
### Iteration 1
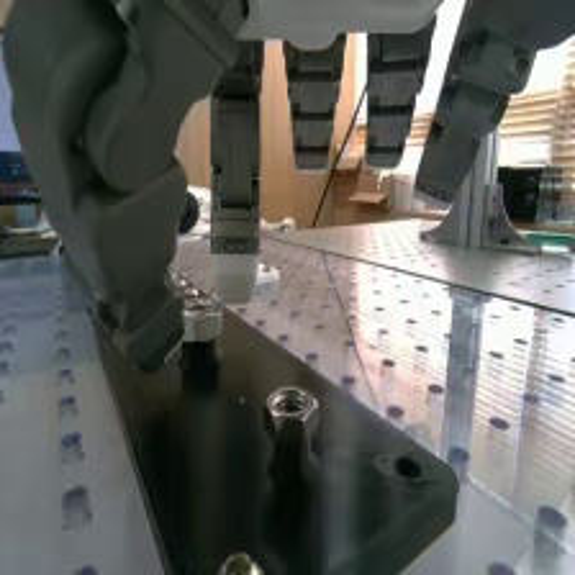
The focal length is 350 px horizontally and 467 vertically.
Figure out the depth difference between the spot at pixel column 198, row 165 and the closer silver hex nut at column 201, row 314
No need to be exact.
99 inches
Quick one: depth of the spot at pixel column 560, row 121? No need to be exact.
83 inches
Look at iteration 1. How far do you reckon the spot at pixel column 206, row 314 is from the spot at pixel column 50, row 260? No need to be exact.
13 inches

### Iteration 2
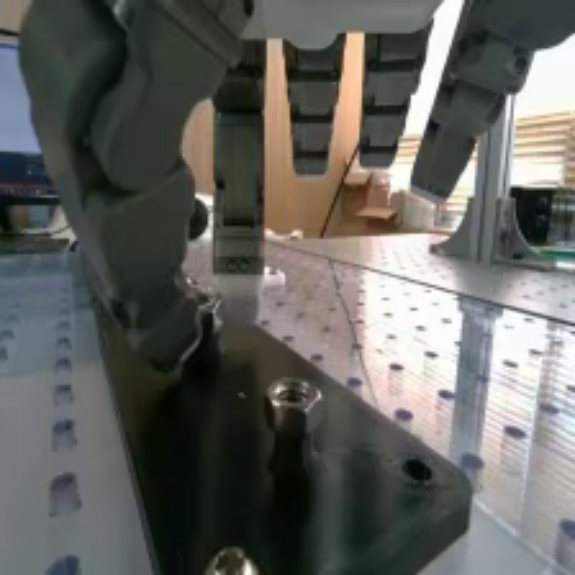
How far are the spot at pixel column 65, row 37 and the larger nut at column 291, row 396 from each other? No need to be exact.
3 inches
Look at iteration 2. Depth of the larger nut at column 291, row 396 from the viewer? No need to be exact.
3 inches
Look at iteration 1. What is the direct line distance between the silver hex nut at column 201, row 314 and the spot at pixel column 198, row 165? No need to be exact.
106 inches

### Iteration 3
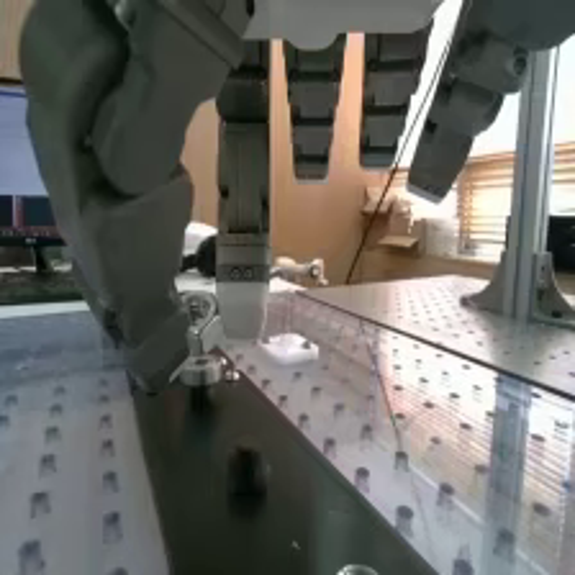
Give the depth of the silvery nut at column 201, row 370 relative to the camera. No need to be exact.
8 inches
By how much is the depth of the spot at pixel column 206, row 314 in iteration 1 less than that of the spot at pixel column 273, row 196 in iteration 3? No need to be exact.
110 inches

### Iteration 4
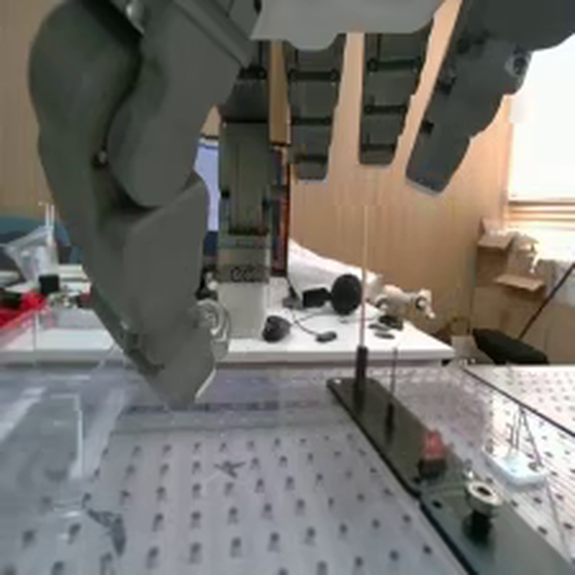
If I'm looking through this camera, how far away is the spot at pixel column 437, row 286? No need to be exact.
124 inches
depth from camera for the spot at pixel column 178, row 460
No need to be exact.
11 inches
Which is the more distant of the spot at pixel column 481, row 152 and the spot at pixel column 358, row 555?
the spot at pixel column 481, row 152
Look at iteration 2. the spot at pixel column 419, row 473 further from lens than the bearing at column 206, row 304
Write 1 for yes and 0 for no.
0
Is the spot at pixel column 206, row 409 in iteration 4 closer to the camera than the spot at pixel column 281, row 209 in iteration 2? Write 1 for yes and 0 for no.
1

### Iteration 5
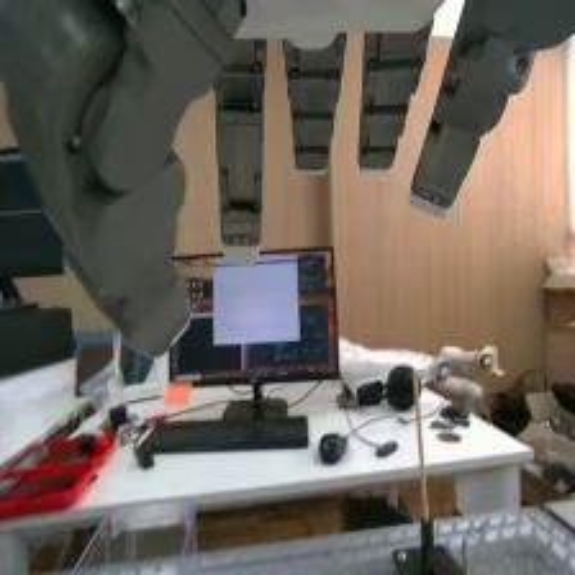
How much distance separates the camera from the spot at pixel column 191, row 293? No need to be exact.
44 inches
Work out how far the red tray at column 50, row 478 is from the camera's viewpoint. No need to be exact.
30 inches
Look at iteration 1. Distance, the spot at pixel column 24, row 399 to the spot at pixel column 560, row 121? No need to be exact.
108 inches
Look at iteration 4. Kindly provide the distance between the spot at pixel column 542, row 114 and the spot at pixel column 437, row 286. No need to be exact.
59 inches
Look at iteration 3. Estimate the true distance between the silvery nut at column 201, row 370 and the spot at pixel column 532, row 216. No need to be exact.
16 inches
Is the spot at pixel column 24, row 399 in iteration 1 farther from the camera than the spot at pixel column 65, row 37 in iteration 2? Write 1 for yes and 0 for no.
1
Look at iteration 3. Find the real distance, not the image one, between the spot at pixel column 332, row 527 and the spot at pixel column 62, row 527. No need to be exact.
4 inches
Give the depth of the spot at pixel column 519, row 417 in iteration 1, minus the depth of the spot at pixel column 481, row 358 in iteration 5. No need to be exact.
-98 inches
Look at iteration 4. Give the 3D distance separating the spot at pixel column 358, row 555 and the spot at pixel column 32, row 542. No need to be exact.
8 inches
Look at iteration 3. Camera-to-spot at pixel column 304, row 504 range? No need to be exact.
5 inches
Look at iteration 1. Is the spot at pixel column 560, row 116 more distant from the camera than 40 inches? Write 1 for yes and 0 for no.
1
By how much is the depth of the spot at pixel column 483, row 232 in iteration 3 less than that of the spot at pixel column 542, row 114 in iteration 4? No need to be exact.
17 inches
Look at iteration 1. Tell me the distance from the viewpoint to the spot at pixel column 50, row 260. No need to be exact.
15 inches
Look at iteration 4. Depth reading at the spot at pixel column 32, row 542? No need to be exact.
8 inches
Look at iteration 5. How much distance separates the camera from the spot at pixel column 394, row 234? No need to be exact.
109 inches
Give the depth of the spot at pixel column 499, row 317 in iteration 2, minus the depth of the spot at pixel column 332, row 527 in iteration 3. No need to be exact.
4 inches
